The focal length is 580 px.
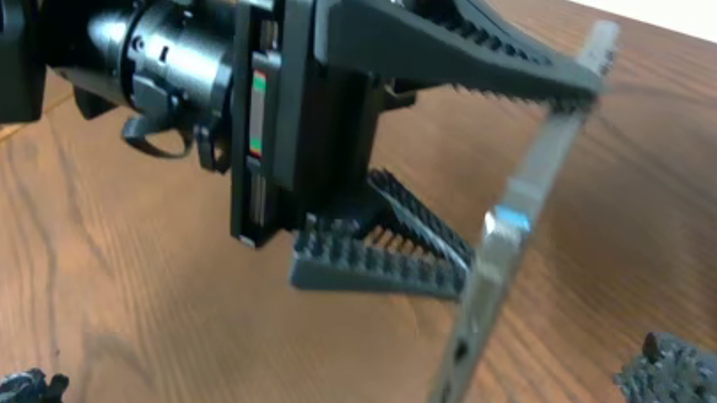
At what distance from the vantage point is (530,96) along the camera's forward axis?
156 millimetres

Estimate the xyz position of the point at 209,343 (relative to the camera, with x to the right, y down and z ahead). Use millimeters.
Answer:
(-115, 110, 437)

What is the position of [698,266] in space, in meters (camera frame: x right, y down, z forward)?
(0.205, 0.039, 0.359)

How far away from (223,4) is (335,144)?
6.5 centimetres

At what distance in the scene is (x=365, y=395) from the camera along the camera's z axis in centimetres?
37.0

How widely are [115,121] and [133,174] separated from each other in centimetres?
13.8

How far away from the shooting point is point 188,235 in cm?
52.9

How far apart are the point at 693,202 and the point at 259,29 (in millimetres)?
339

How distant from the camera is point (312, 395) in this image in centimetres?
38.2

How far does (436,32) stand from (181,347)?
36.8 cm

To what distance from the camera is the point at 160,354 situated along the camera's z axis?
44.6cm

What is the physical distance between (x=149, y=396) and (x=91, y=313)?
0.406ft

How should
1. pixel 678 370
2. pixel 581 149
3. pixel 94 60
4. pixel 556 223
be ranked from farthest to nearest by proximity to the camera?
pixel 581 149, pixel 556 223, pixel 94 60, pixel 678 370

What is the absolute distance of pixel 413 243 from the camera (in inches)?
9.03

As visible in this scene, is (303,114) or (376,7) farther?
(303,114)

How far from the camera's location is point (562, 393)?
33.3 centimetres

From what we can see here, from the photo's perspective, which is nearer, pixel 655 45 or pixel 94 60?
pixel 94 60

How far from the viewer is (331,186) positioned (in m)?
0.230

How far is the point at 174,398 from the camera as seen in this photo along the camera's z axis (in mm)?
414

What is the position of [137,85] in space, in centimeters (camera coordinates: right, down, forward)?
(-7.7, -4.0, 19.6)

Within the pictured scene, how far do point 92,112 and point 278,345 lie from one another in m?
0.235

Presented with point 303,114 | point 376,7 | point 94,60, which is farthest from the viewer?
point 94,60
